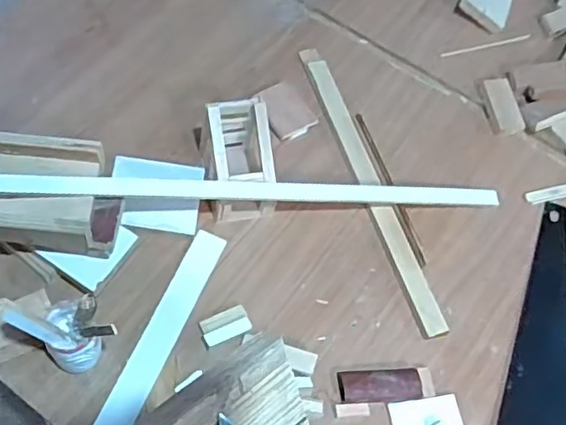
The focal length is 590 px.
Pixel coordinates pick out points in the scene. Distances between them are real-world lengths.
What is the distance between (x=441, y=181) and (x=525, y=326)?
0.240 metres

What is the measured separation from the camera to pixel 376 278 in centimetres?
84.1

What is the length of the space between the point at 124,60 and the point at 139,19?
3.42 inches

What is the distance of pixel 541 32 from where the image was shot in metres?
1.161

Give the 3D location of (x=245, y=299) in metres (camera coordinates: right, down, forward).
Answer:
(-0.053, 0.120, 0.796)

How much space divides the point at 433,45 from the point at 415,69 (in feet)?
0.239

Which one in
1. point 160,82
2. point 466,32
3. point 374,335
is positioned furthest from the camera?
point 466,32

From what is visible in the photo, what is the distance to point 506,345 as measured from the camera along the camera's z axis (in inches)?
32.14

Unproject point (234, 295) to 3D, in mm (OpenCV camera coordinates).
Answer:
(-68, 115, 797)

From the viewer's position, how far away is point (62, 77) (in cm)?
94.6

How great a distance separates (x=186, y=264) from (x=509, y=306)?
439mm

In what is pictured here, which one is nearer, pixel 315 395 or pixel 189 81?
pixel 315 395

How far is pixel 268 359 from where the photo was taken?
0.260m

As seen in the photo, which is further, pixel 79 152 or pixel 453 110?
pixel 453 110

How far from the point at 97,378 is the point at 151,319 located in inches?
4.12

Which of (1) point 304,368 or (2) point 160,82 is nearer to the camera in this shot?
(1) point 304,368

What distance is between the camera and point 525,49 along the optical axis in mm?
1138

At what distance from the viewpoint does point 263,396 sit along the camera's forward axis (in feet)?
0.851

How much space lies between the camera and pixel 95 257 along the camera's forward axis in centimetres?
71.5

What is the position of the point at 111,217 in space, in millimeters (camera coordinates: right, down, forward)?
(-214, 8, 718)

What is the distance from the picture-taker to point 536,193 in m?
0.973

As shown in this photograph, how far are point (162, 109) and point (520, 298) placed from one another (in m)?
0.582

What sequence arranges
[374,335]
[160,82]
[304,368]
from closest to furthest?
1. [304,368]
2. [374,335]
3. [160,82]
